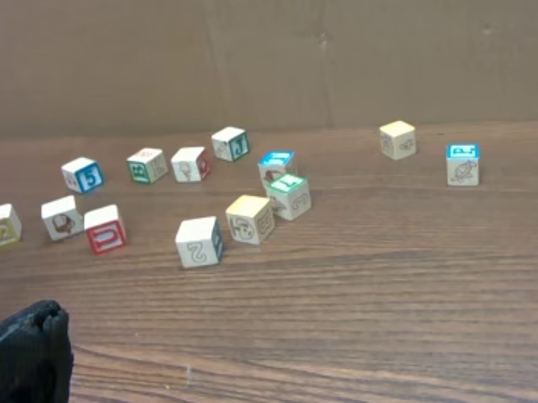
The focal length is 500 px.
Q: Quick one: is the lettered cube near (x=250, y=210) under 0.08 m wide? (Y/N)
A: Y
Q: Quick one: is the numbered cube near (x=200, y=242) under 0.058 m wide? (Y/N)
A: Y
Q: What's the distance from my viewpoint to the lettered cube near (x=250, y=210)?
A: 0.435 m
